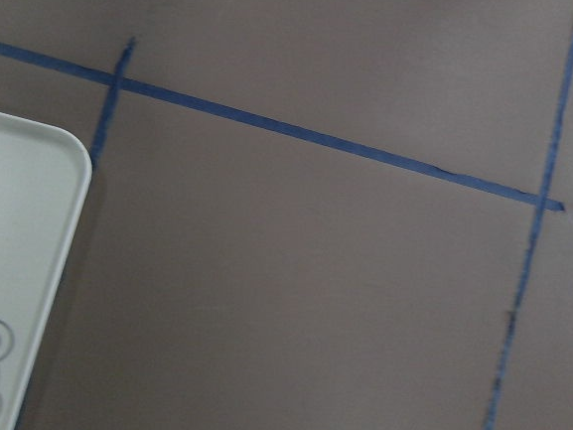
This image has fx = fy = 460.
<question>is point <23, 197> more distant from the lens than point <476, 298>
Write 1 for yes and 0 for no.</question>
<answer>0</answer>
<question>Please identify which of point <180, 270> and point <529, 89> is nearest the camera.</question>
<answer>point <180, 270></answer>
<question>What is the distance between point <23, 197> and point <303, 98>, measured point to point? [centimeters]</question>
<answer>about 24.3 centimeters</answer>
<question>What distance is point <467, 406> from the camera at? [centimeters]</question>
<answer>about 42.1 centimeters</answer>
<question>From where this photo was taken, how far away is point <303, 98>? [centimeters]</question>
<answer>about 40.6 centimeters</answer>
<question>Estimate the real-world distance between point <467, 406> and point <520, 428>. [centimeters]</question>
<answer>about 6.0 centimeters</answer>
